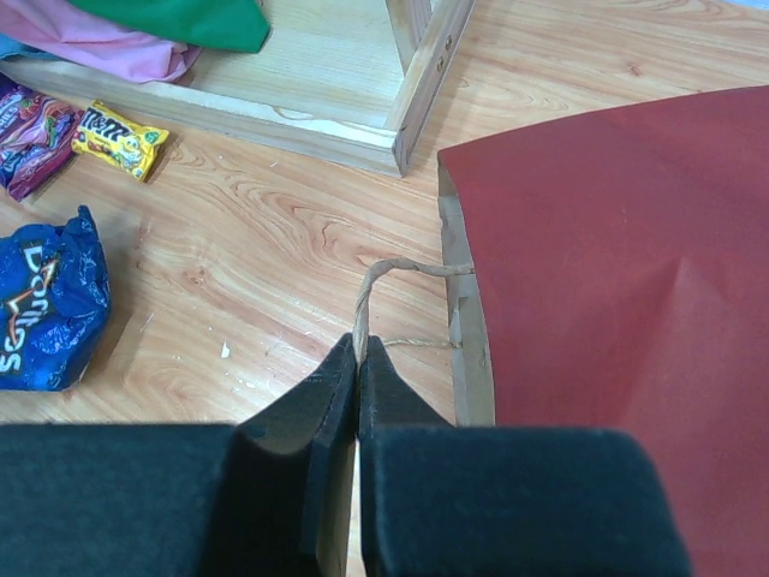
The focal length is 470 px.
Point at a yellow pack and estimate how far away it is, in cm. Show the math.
Location: (105, 135)
Endpoints: (109, 163), (127, 121)
Size in pixels = √((127 − 109)² + (163 − 121)²) = 46 px
Physical size ≈ 5.0 cm
Depth = focal length × physical size / size in pixels = 470 × 5.0 / 46 = 51.1 cm
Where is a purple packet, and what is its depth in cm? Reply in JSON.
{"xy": [39, 123], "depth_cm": 54.3}
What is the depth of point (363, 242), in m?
0.427
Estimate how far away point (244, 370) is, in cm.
41.8
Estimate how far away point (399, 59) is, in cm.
42.5
